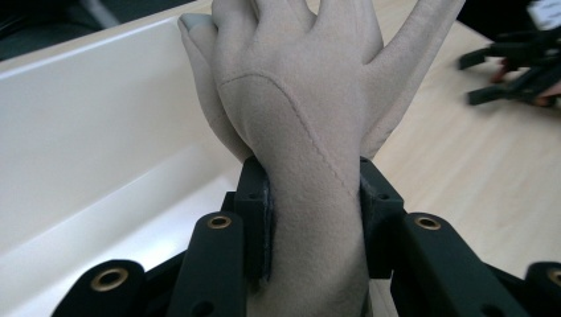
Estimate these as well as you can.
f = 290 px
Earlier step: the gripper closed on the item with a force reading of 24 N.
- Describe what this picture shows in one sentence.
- A black two-jaw gripper holds a beige glove above a white tray or box on a light wooden surface, with another dark gripper-like device blurred at the upper right.
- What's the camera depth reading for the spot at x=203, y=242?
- 6.6 cm
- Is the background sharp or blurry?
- Blurry
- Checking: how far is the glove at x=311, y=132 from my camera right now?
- 8.9 cm
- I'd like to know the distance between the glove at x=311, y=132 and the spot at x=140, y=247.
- 23.5 cm
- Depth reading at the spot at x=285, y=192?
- 8.8 cm
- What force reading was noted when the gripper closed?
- 24 N
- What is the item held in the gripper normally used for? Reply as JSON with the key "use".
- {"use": "covering and protecting a hand"}
